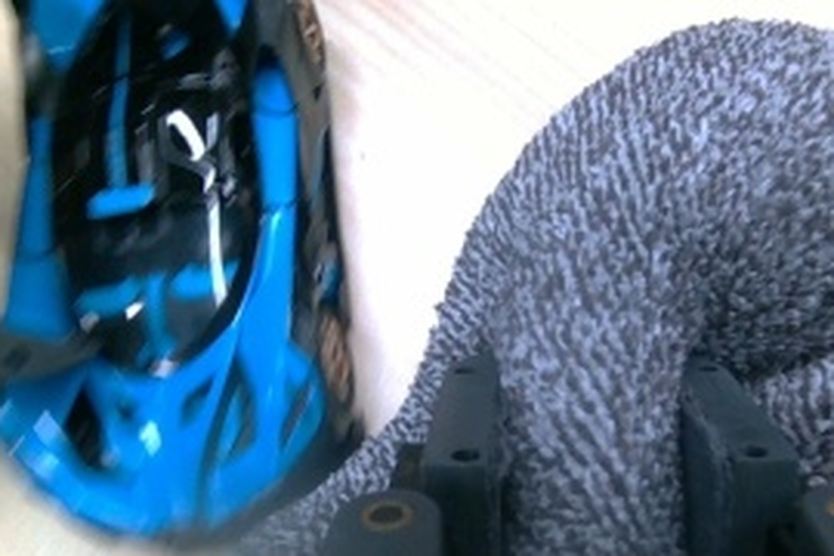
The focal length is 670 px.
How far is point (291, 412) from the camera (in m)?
0.129
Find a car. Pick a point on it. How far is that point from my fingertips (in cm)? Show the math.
Where the fingertips would meet: at (574, 405), depth: about 11.2 cm
Car: at (177, 254), depth: about 13.3 cm
Forward = object depth - fingertip depth = 13.3 - 11.2 = 2.1 cm
Right of the fingertips: about -7.7 cm
Down from the fingertips: about -2.9 cm
Distance = sqrt(forward^2 + right^2 + down^2) = sqrt(2.1^2 + (-7.7)^2 + (-2.9)^2) = 8.5 cm
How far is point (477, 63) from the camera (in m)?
0.174
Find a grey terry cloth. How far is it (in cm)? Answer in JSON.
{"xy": [721, 220], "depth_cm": 8.5}
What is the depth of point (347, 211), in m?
0.163
